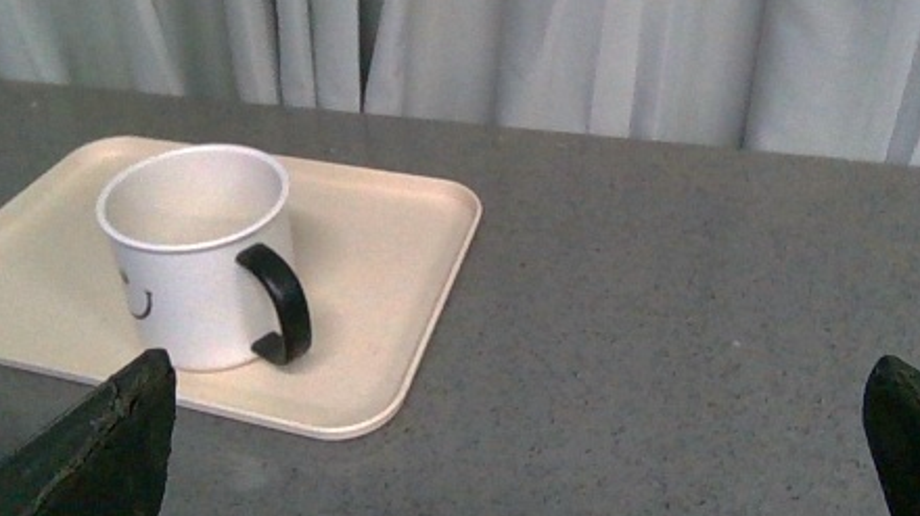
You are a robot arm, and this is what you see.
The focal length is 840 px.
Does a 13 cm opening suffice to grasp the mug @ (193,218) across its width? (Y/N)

Y

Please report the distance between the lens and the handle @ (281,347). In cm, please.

43.0

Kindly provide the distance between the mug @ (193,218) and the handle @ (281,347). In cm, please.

10.5

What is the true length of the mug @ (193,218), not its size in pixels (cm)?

12.3

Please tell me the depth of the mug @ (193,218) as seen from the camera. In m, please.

0.484

